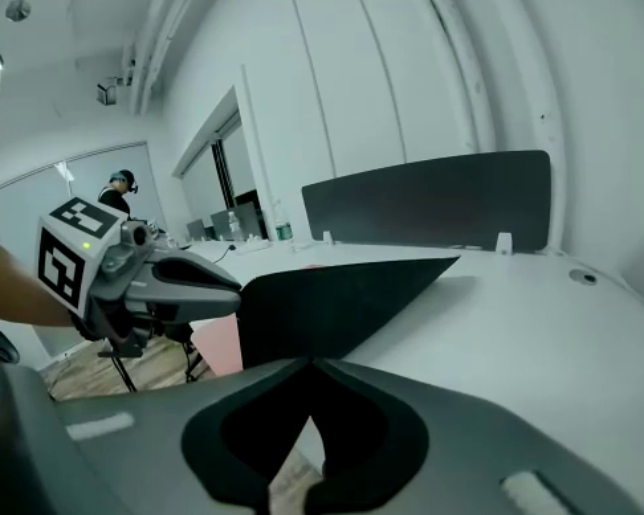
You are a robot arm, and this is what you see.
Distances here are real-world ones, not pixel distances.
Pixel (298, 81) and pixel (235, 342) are one hundred two centimetres apart.
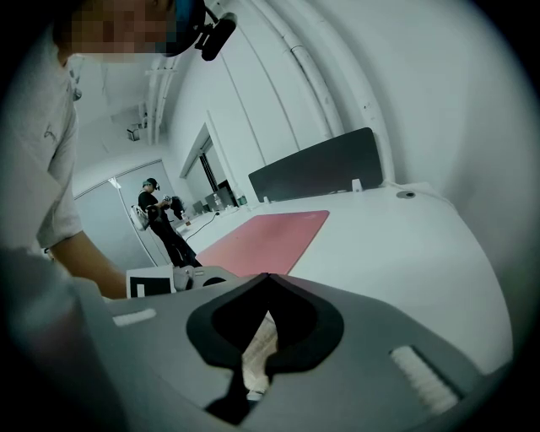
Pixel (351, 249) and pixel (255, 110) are ninety-eight centimetres apart.
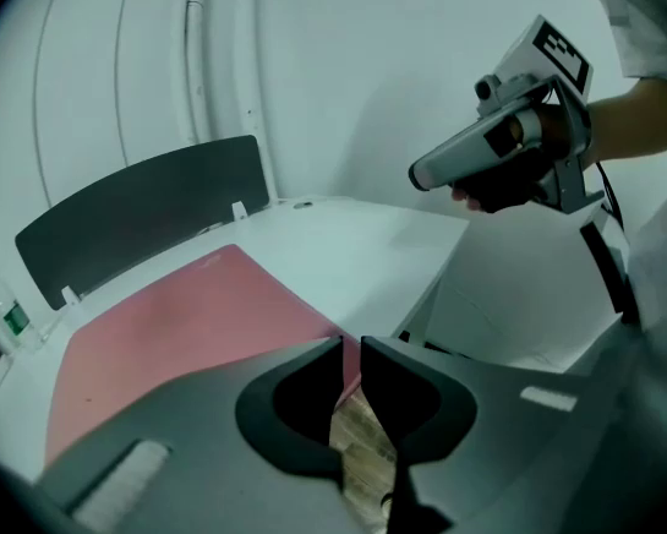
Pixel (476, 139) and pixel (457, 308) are fifty-six centimetres apart.
